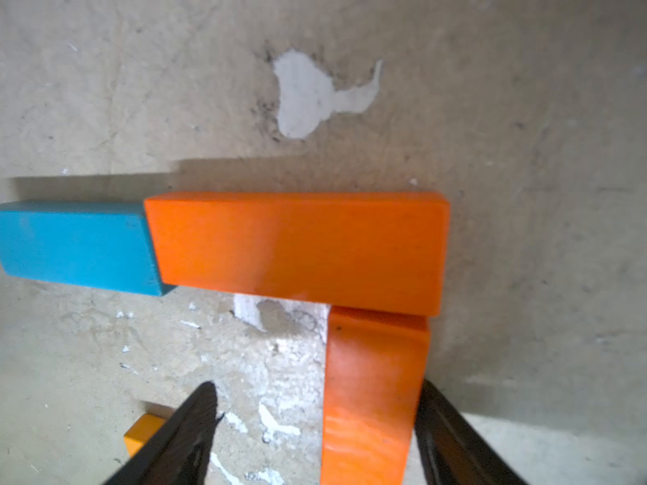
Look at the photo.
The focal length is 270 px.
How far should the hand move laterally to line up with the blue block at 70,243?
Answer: About 9.2 cm left.
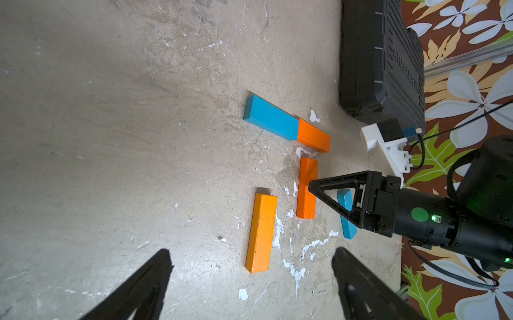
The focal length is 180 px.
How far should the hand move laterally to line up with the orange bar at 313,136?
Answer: About 9.6 cm right.
